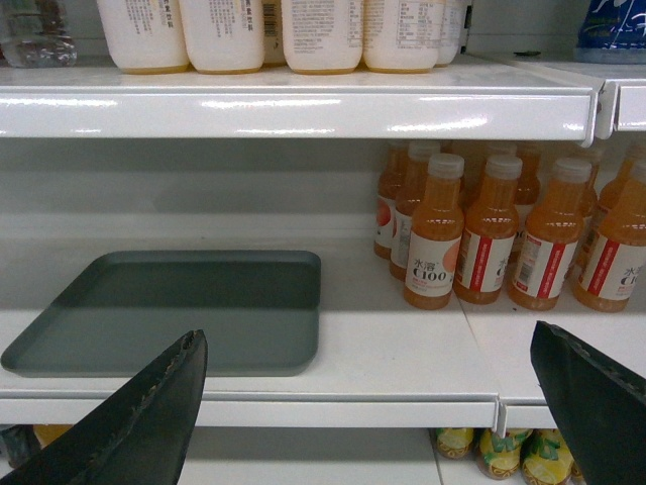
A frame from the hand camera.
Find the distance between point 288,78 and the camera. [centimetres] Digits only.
30.7

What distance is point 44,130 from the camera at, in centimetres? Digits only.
27.8

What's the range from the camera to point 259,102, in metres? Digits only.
0.274

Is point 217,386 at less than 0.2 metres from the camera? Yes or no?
no

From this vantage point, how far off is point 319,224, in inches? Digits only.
27.2

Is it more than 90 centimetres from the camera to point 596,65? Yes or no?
no

